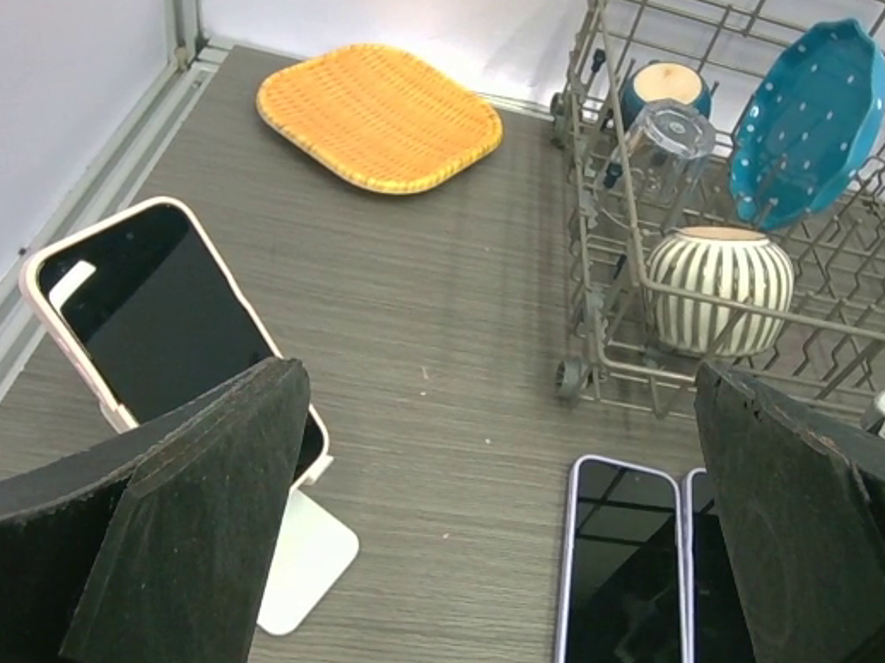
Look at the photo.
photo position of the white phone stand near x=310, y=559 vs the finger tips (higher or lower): lower
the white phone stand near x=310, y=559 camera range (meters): 0.365
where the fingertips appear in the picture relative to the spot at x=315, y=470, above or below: above
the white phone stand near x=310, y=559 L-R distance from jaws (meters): left: 0.109
